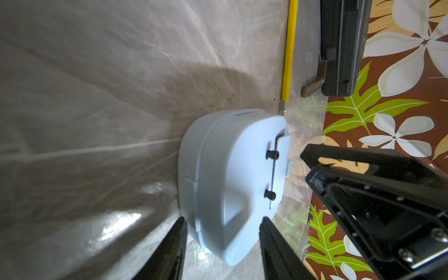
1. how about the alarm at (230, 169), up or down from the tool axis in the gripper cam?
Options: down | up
up
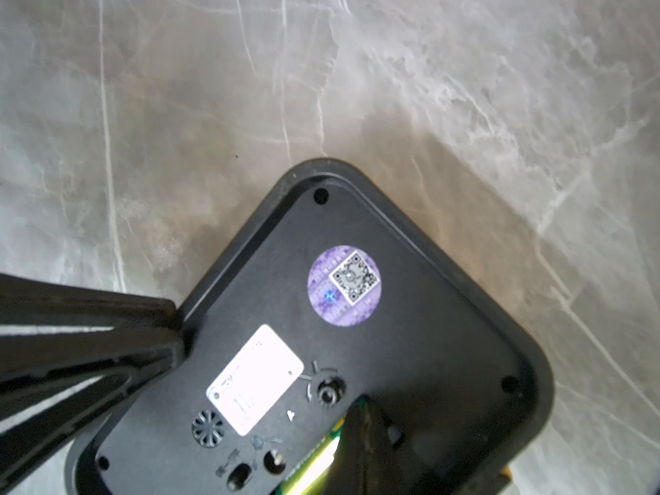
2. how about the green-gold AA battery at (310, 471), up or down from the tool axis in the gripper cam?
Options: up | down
down
